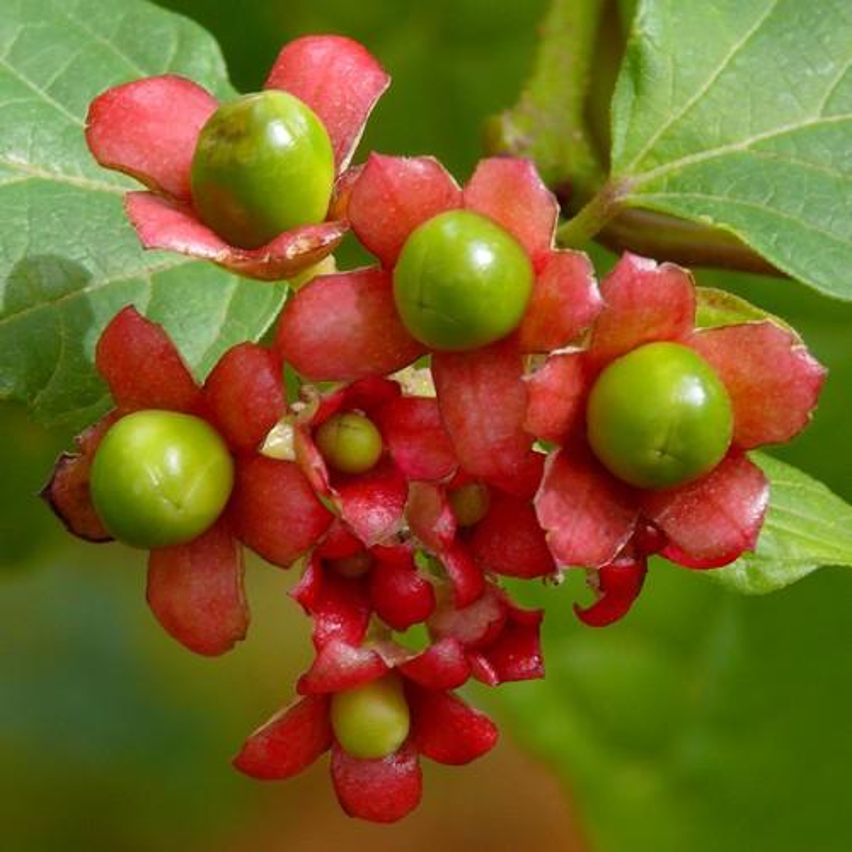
From where the picture was taken, the pointed red sepal at (215, 249) is about 0.160 metres away.
The spot at (469, 300) and the pointed red sepal at (215, 249) are 0.017 metres apart.
Measured from the camera, the round green fruit at (261, 169) is 0.160 metres away.
The Euclidean distance from the cluster of red sepals at (418, 433) to the round green fruit at (261, 169) measures 0.019 metres.
The depth of the spot at (365, 319) is 0.160 metres.
The camera sees the spot at (358, 692) at a depth of 0.168 metres.
Measured from the camera, the cluster of red sepals at (418, 433) is 0.161 metres away.
